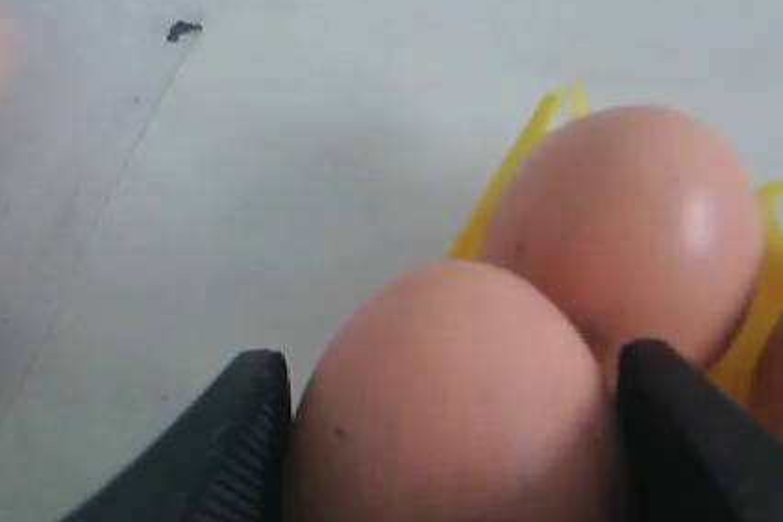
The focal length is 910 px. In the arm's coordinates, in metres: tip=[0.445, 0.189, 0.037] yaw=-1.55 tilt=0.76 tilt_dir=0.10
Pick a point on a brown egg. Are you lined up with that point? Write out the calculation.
Brown egg: at (454, 465)
Going straight down, the gripper lands at: (450, 415)
Offset right in the image ≈ 0.001 m
Offset up in the image ≈ -0.008 m
Image right, in the arm's axes = (cos(yaw), sin(yaw)) = (cos(-1.55), sin(-1.55)) = (0.021, -1.000)
Image up, in the arm's axes = (-sin(yaw), cos(yaw)) = (1.000, 0.021)
Move = offset right × image right + offset up × image up = 0.001 × (0.021, -1.000) + (-0.008) × (1.000, 0.021) = (-0.008, -0.001) m
Goal = tip + move = (0.445, 0.189) + (-0.008, -0.001) = (0.437, 0.188) m
Length of the move = √((-0.008)² + (-0.001)²) = 0.008 m
Lined up (within 0.02 m)? 0.008 < 0.02, so yes
